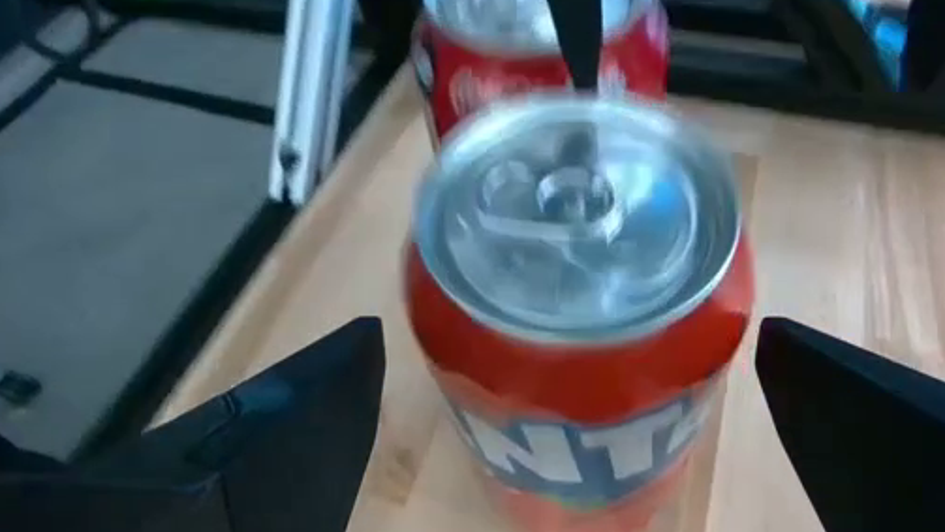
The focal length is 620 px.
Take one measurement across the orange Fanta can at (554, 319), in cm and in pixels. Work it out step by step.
Physical size ≈ 5.7 cm
Endpoints: (410, 319), (748, 319)
Size in the image = 748 - 410 = 338 px
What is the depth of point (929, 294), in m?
0.225
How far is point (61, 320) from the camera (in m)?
1.285
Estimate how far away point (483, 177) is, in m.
0.104
